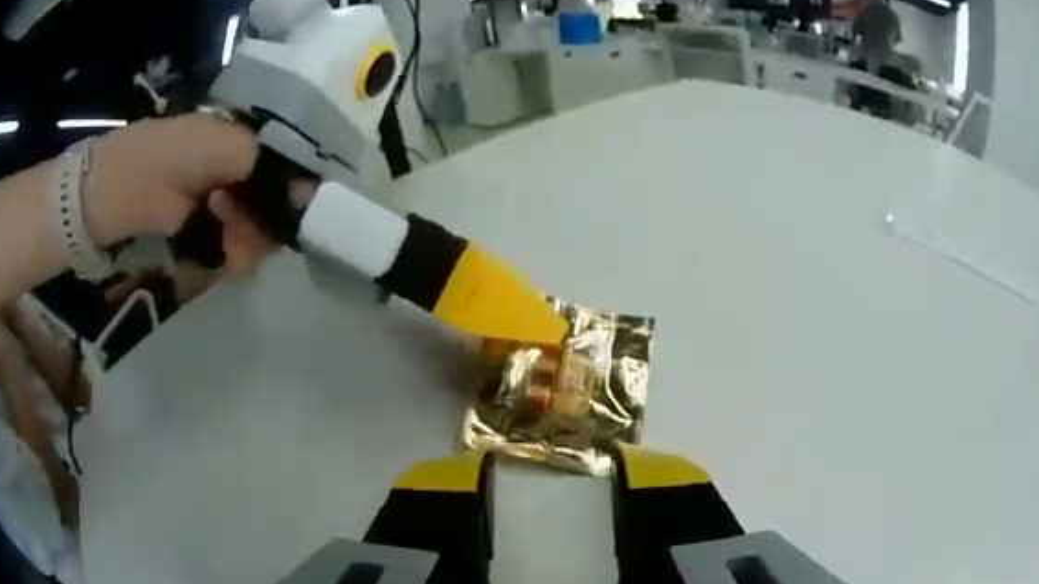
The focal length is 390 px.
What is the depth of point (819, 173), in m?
0.305
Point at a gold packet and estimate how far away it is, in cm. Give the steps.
Location: (557, 404)
Edge pixels: (488, 369), (644, 401)
Span in pixels = sqrt((644 - 488)**2 + (401 - 369)**2) = 159 px
Physical span ~ 5.8 cm
Depth = focal length * physical span / span in pixels = 390 * 5.8 / 159 = 14.2 cm
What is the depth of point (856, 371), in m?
0.132
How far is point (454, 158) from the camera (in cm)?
41.8
